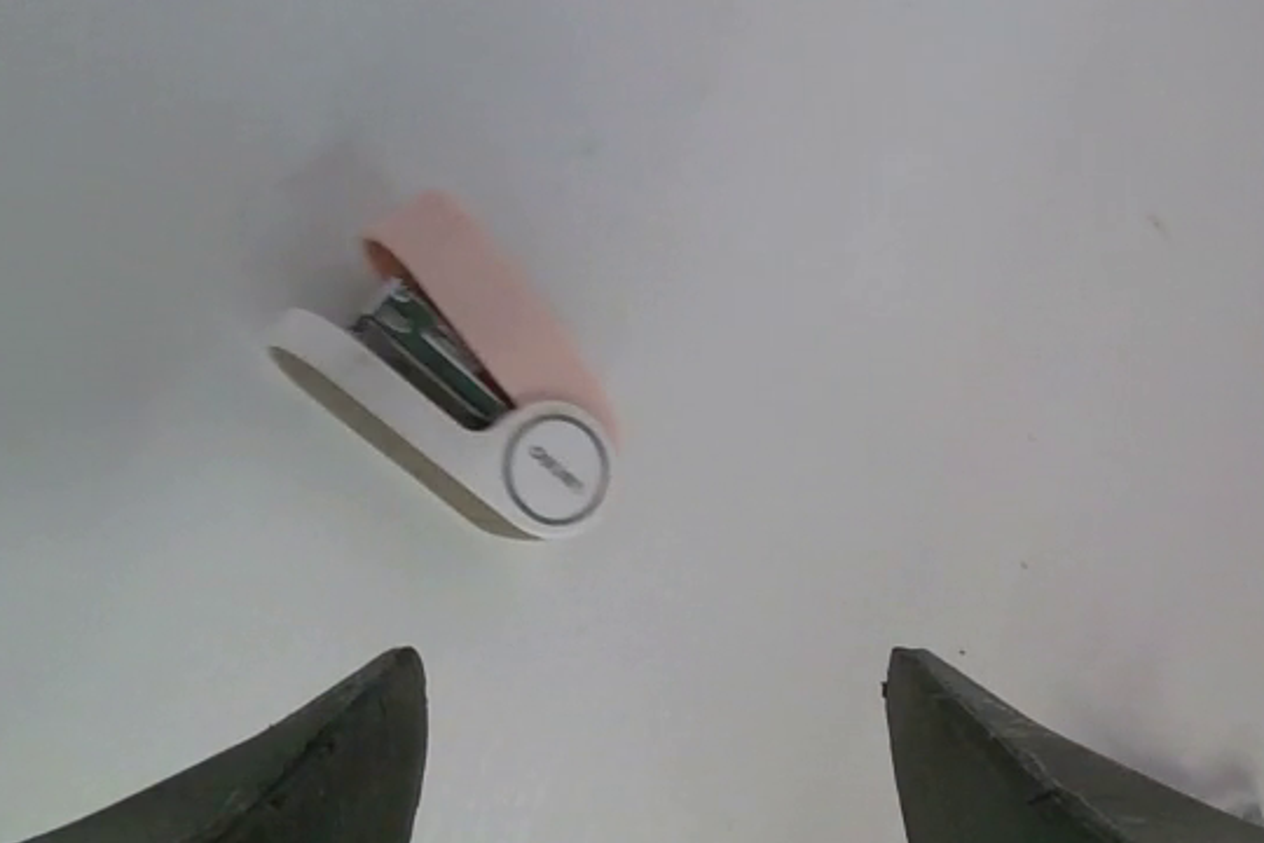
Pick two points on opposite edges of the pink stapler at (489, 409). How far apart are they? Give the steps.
True size: about 5.7 cm
Edges: (378, 295), (595, 518)
Size in pixels = sqrt((595 - 378)^2 + (518 - 295)^2) = 311 px
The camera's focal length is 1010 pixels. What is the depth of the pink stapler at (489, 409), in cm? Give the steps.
Depth = focal length * true size / size in pixels = 1010 * 5.7 / 311 = 18.5 cm
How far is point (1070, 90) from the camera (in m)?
0.280
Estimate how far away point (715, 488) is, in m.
0.236
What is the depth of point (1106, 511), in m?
0.297
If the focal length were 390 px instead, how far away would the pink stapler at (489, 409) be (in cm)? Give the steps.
Depth = focal length * true size / size in pixels = 390 * 5.7 / 311 = 7.1 cm
